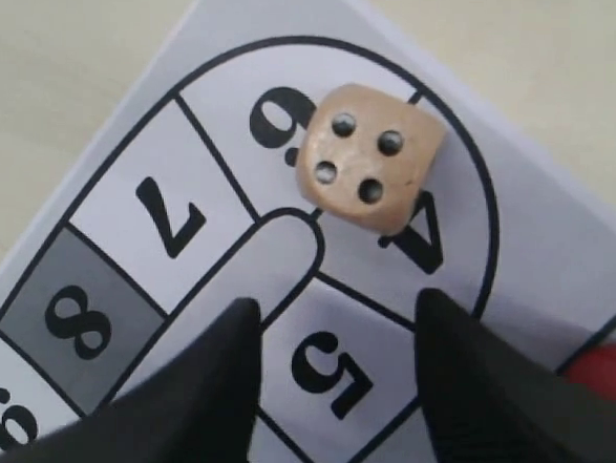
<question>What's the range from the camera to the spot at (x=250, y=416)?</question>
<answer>~4.2 in</answer>
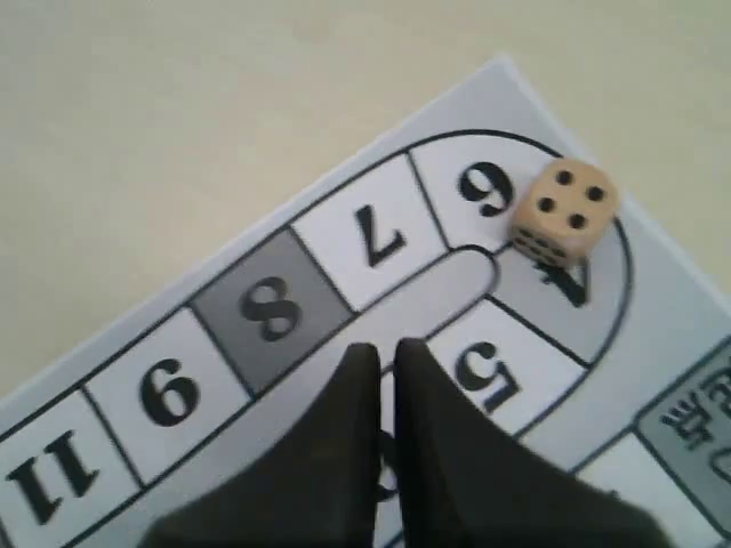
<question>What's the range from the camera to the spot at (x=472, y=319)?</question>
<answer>~8.2 in</answer>
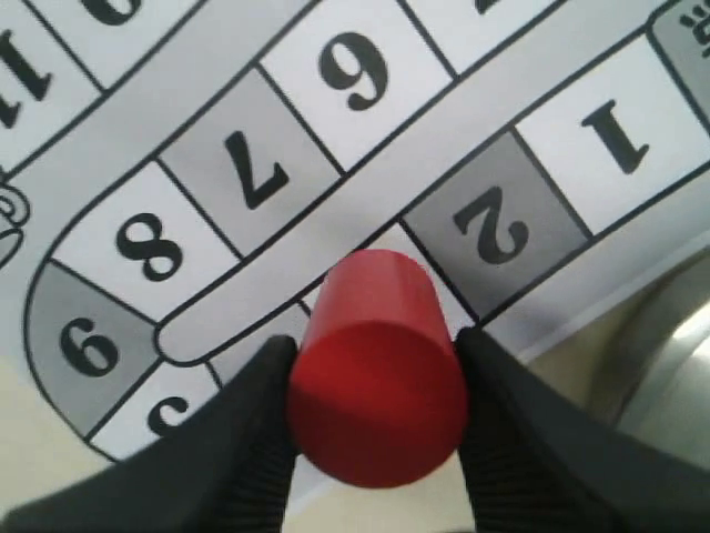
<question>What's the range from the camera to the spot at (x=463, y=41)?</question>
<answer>~6.7 in</answer>
